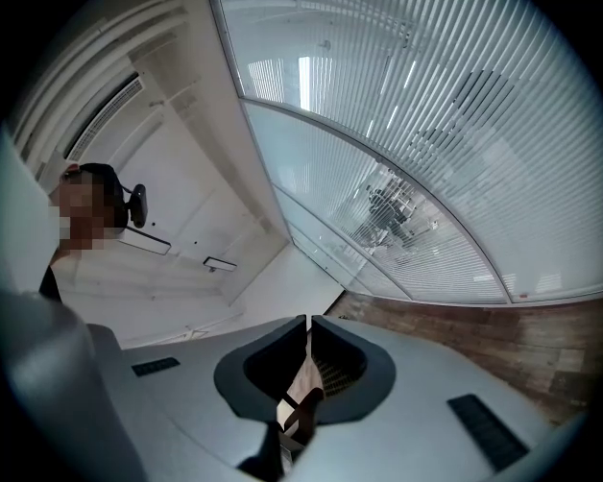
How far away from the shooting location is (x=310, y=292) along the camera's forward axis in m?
4.253

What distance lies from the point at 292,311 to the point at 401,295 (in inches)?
137.74

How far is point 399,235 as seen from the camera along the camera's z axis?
0.827 m

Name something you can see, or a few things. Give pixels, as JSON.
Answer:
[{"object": "blinds", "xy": [429, 140]}]

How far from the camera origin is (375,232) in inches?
40.14

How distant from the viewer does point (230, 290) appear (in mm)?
4725

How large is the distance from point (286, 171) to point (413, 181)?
1095 mm

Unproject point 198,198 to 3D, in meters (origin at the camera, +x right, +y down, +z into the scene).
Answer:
(-1.772, -0.731, 2.150)

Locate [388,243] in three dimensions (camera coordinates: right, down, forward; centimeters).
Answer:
(65.1, 1.8, 99.0)

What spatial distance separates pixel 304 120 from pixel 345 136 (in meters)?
0.264

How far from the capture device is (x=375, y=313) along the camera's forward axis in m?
1.874

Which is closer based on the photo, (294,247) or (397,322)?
(397,322)

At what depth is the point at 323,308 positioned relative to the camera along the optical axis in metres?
4.023

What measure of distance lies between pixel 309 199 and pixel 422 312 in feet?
5.316

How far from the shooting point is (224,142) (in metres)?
1.790

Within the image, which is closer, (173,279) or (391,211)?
(391,211)

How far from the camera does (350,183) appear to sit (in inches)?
32.50

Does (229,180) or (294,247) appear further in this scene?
(294,247)
